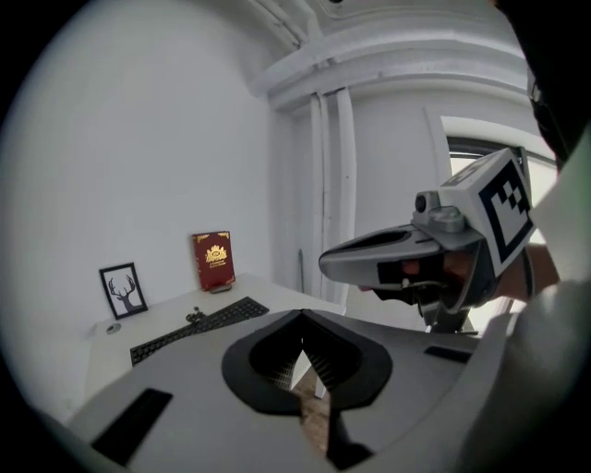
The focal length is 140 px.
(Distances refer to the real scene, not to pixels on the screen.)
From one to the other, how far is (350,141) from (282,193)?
22.53 inches

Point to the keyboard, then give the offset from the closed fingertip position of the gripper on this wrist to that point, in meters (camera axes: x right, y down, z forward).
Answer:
[199, 328], offset (-0.286, 0.201, 0.204)

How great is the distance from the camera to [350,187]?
0.710 meters

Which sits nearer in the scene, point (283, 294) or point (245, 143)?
point (283, 294)

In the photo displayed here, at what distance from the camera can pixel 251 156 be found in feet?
2.469

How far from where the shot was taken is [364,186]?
2.664 ft

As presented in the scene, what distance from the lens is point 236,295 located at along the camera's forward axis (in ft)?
1.786

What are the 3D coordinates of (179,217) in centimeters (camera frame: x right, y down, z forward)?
(-50.2, -9.9, 49.2)

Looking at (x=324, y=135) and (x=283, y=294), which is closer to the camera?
(x=283, y=294)

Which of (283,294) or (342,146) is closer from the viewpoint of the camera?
(283,294)

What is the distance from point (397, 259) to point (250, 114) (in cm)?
109.1

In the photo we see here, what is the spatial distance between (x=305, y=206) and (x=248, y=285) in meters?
0.731

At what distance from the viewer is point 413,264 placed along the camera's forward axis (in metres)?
0.072

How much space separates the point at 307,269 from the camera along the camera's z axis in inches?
46.95

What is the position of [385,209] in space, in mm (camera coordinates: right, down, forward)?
(554, -194, 768)

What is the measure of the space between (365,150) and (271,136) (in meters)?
0.652

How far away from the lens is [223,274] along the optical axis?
0.628 m

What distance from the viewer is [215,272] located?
1.947 feet
